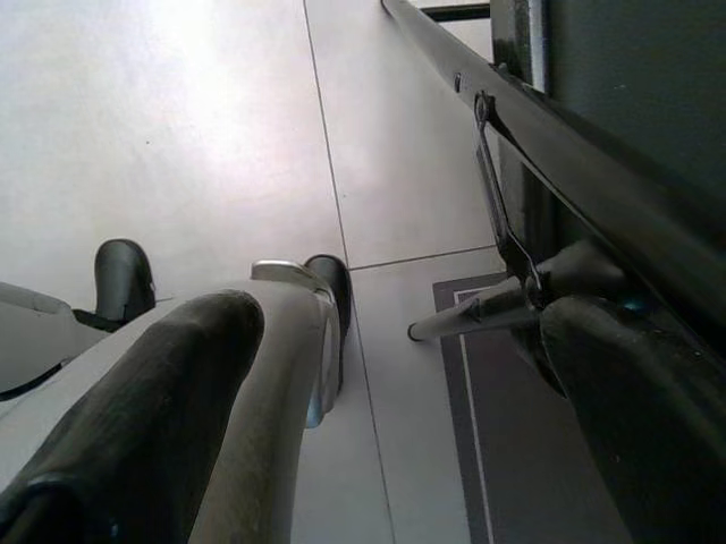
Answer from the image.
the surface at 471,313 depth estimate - 12 inches
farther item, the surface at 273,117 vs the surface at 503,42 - the surface at 273,117
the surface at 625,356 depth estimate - 3 inches
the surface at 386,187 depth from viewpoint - 23 inches
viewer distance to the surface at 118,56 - 22 inches
